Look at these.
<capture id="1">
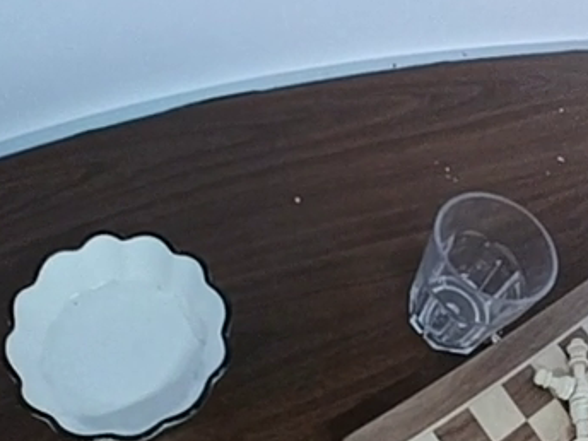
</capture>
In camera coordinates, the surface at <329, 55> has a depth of 57.6 centimetres.
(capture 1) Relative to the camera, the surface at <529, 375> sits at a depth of 35.8 centimetres.
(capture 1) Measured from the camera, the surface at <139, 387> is 33.8 centimetres away.
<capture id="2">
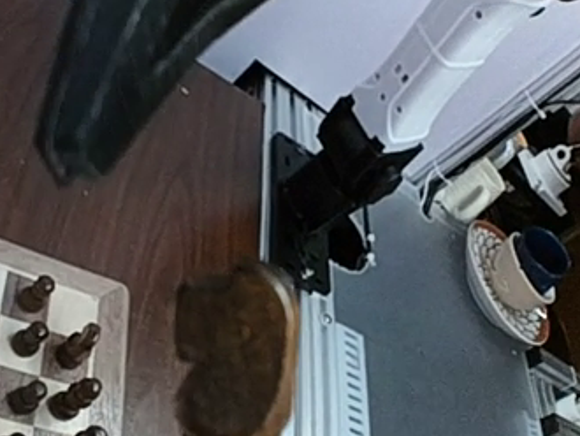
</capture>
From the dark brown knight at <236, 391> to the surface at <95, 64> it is 4.3 centimetres.
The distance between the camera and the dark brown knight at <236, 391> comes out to 7.2 centimetres.
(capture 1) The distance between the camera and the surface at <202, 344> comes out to 34.5 centimetres.
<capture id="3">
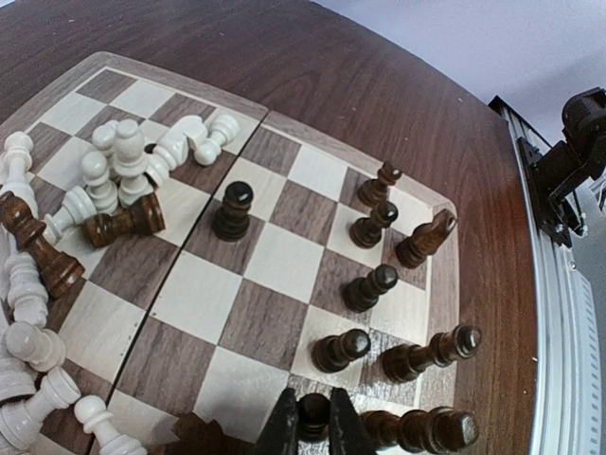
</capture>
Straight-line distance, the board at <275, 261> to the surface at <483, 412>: 16.1 centimetres.
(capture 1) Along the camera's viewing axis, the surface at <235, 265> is 41.3 centimetres out.
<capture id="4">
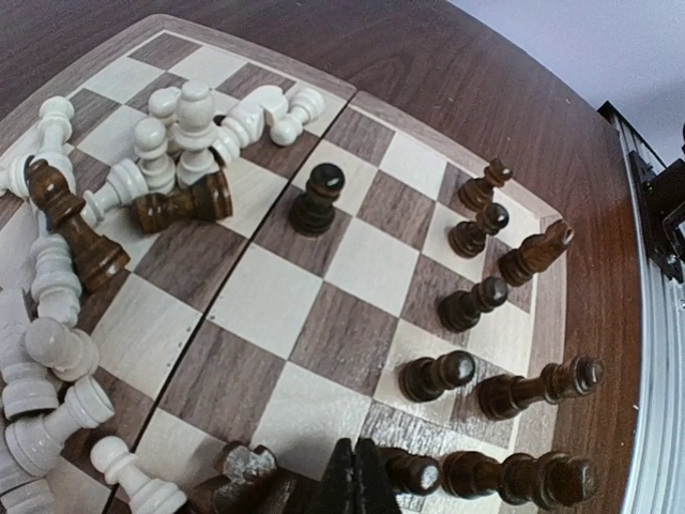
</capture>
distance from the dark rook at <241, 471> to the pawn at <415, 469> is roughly 4.4 centimetres
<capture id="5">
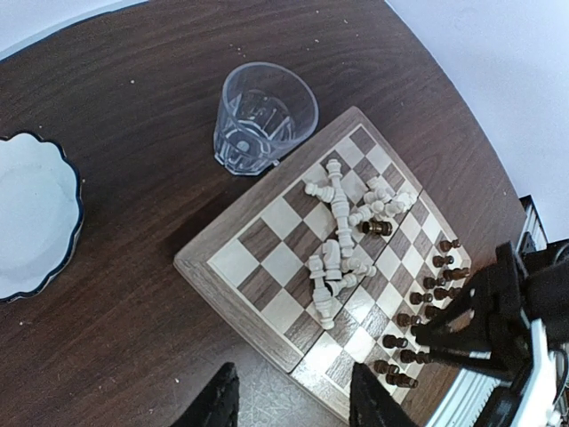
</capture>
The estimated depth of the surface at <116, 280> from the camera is 22.7 centimetres.
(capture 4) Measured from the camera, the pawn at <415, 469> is 8.0 centimetres away.
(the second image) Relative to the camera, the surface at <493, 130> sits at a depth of 80.7 centimetres.
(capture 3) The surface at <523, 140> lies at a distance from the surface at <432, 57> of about 20.7 centimetres.
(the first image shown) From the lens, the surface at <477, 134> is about 54.0 centimetres away.
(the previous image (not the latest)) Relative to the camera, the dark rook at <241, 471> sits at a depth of 7.9 centimetres.
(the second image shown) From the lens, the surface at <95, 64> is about 6.3 centimetres away.
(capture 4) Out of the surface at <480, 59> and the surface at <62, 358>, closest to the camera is the surface at <62, 358>.
